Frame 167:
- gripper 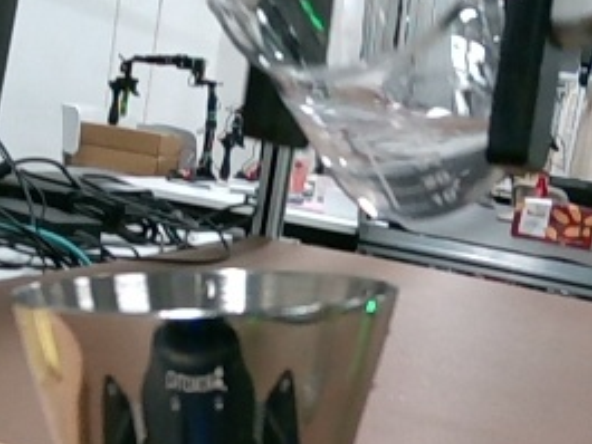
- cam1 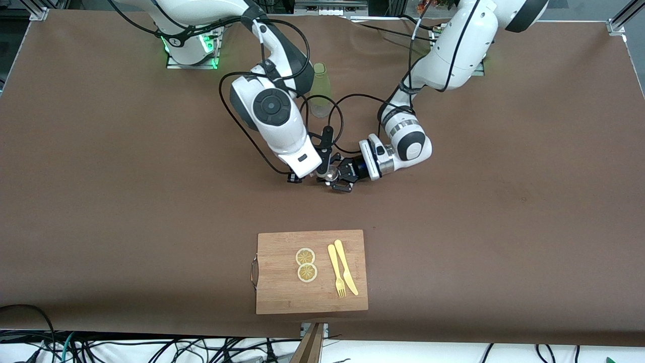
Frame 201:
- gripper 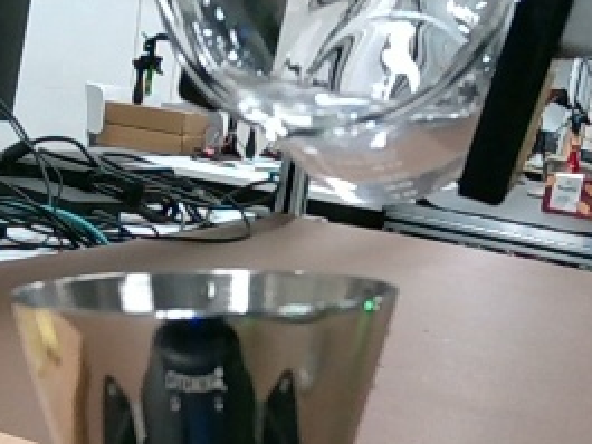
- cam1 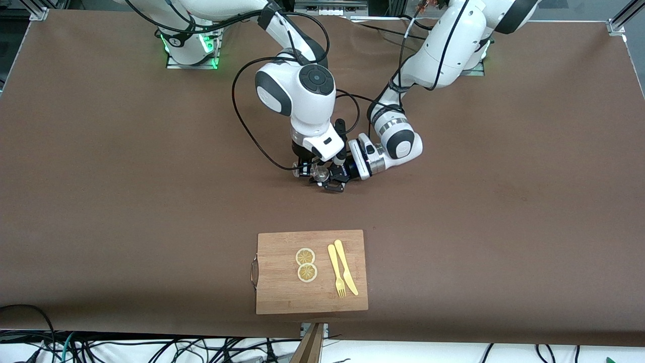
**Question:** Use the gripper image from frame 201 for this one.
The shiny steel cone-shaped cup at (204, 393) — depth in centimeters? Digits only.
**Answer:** 8.6

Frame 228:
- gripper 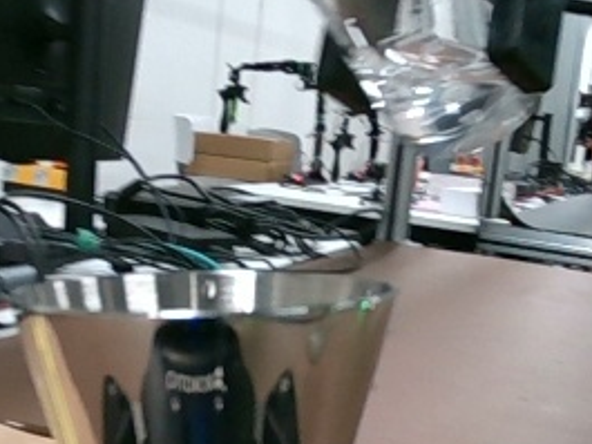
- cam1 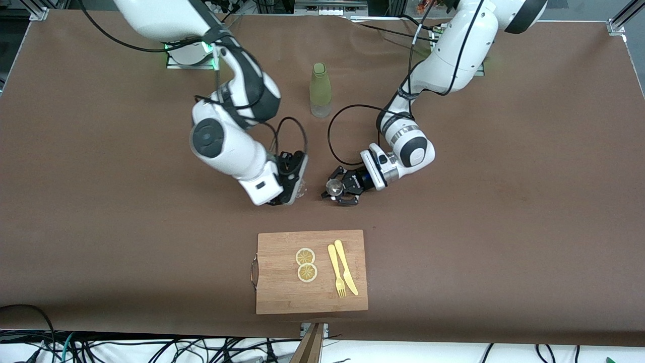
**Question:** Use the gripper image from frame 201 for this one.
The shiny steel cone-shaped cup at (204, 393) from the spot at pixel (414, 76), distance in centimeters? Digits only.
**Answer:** 14.0

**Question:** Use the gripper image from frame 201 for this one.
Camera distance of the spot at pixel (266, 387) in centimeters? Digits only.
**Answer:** 8.8

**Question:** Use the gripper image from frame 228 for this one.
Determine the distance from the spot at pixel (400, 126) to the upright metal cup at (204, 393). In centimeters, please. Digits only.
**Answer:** 31.1

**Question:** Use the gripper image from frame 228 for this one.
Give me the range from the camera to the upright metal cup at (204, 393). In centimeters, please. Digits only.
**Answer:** 8.1

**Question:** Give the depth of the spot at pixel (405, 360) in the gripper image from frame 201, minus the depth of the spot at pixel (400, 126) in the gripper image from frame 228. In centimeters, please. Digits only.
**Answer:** 25.6

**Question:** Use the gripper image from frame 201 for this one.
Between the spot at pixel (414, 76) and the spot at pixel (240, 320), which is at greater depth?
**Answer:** spot at pixel (414, 76)

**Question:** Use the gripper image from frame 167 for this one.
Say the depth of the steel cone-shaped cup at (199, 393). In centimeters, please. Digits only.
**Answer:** 8.5

